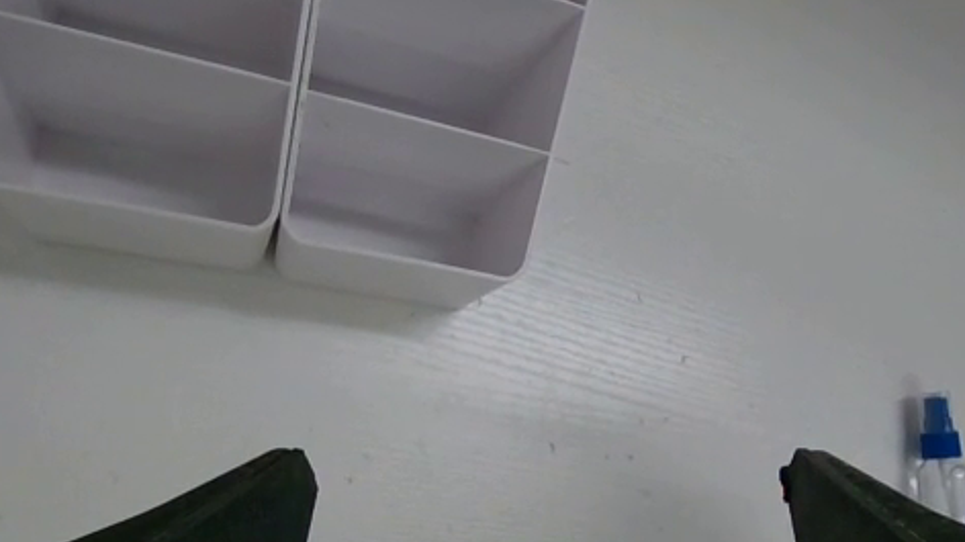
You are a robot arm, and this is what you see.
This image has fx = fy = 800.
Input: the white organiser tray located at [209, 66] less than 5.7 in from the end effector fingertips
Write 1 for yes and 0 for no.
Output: 0
